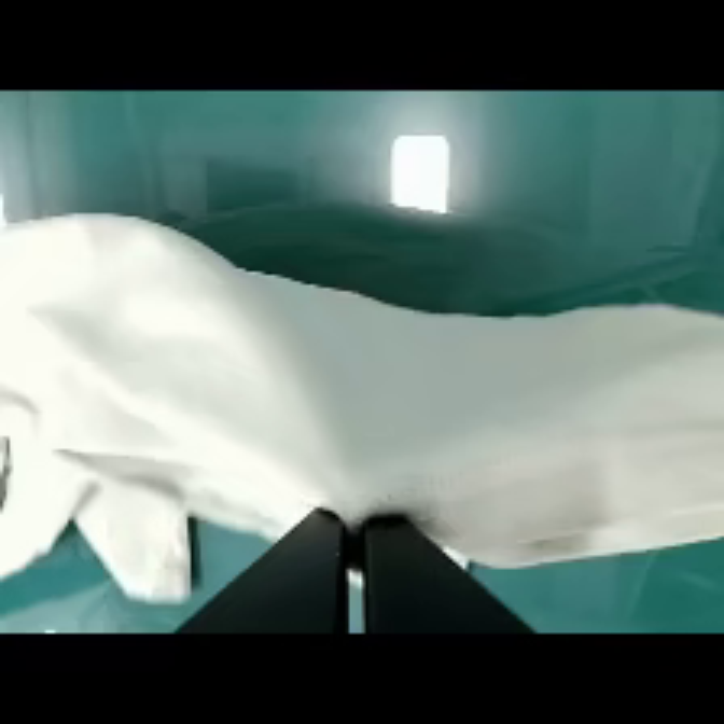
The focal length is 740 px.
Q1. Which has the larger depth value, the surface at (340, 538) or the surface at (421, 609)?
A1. Between the surface at (340, 538) and the surface at (421, 609), the more distant from the lens is the surface at (340, 538).

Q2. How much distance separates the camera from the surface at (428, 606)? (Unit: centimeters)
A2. The camera is separated from the surface at (428, 606) by 11.3 centimetres.

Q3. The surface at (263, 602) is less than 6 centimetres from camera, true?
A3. no

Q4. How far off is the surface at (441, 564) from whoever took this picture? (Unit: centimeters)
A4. Measured from the camera, the surface at (441, 564) is 12.8 centimetres away.

